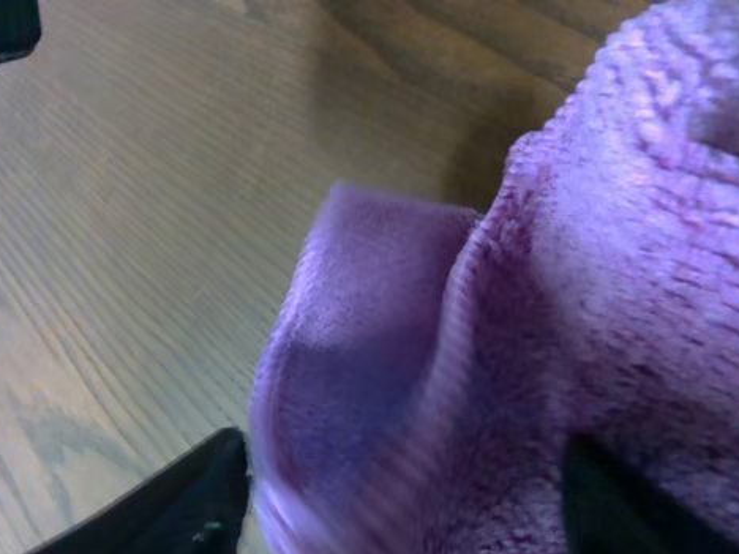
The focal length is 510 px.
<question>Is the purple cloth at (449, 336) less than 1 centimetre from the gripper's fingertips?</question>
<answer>no</answer>
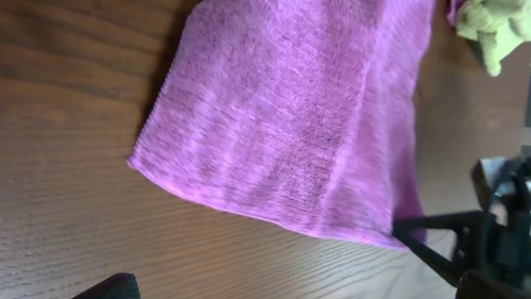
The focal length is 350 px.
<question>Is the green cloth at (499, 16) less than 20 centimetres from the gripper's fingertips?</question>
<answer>no</answer>
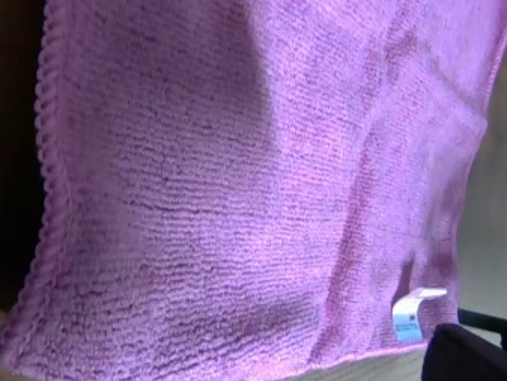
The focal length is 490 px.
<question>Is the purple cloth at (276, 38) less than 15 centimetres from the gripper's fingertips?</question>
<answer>yes</answer>
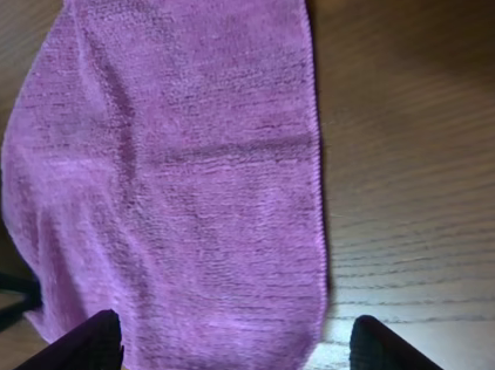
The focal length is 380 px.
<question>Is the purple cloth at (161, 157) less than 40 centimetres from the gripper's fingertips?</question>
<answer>yes</answer>
